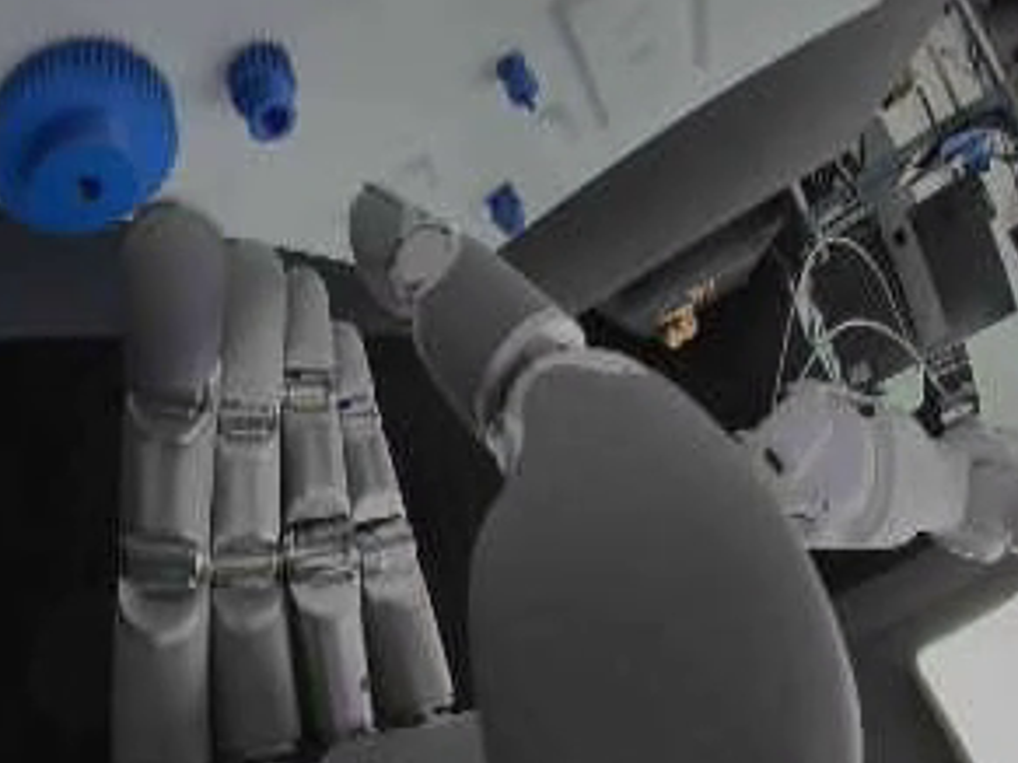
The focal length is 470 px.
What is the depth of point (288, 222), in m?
0.211
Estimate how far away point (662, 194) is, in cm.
40.2
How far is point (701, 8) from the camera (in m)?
0.175
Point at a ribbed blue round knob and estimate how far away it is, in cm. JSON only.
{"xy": [260, 78], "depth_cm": 11.8}
